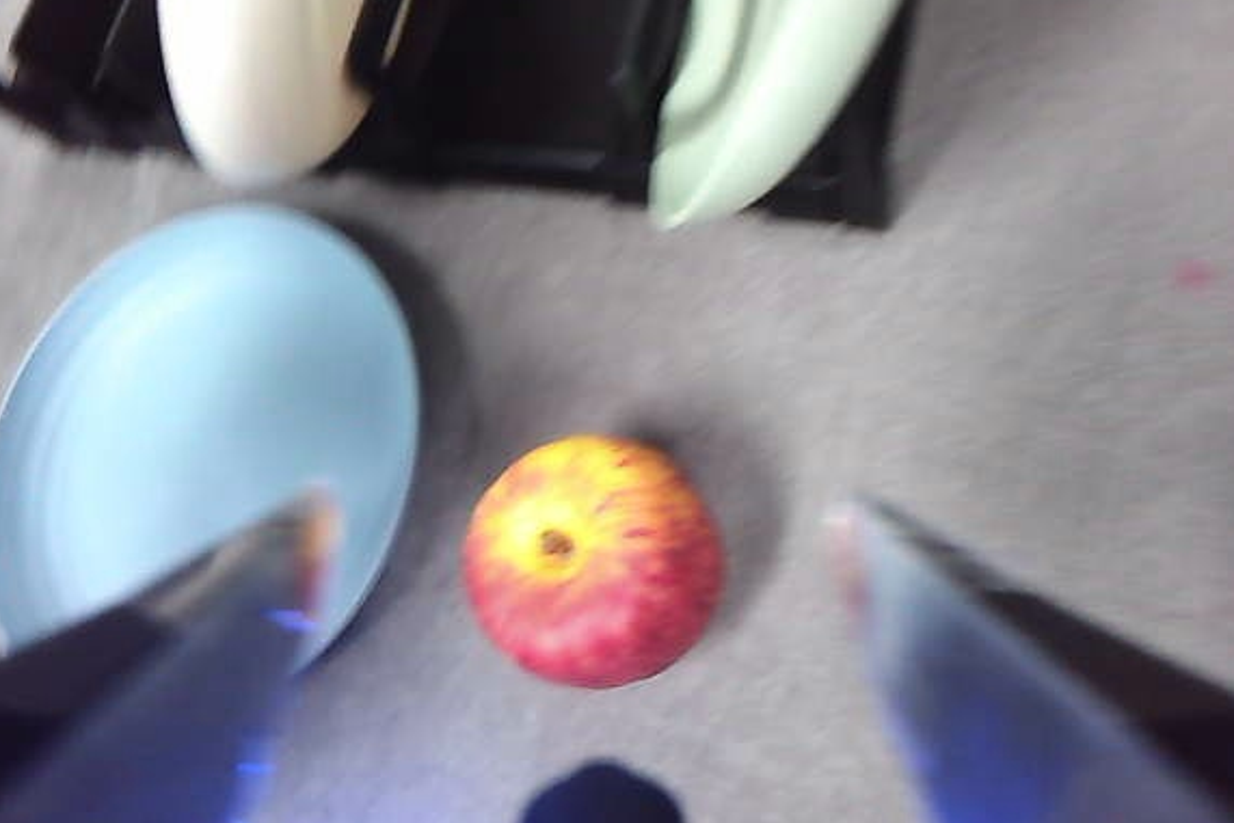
Could you tell me the width of the apple in centimeters? A rough figure will do. Say it as you would aloud. seven centimetres
Work out how far the apple is from the camera's viewpoint. (in centimeters) A rough figure will do. Say it as you would aloud. twenty-six centimetres
